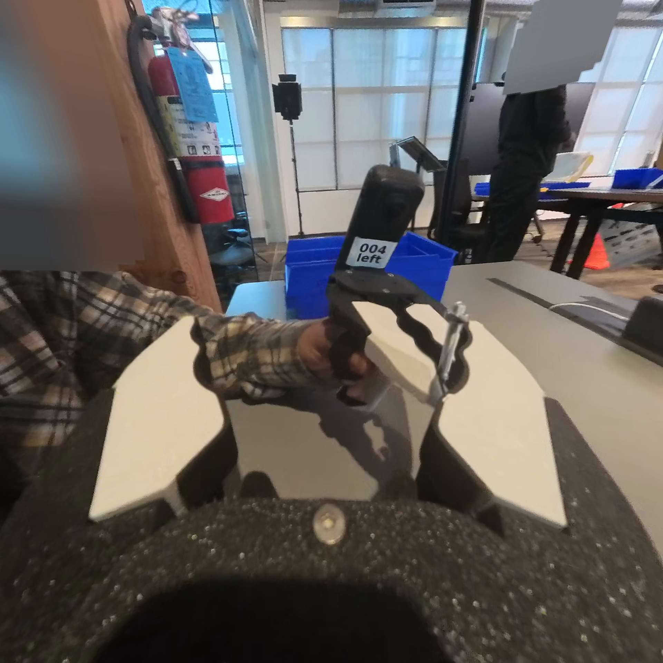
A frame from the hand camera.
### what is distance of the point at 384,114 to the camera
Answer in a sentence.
It's about 4.48m away.

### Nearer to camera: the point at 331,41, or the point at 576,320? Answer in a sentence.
The point at 576,320 is the nearer one.

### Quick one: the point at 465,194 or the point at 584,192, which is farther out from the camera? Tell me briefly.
The point at 465,194, by depth.

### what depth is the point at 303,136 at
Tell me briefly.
Roughly 4.46m.

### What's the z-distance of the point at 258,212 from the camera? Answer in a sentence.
The depth is 4.48m.

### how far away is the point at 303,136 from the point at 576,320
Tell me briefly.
Approximately 5.14m.

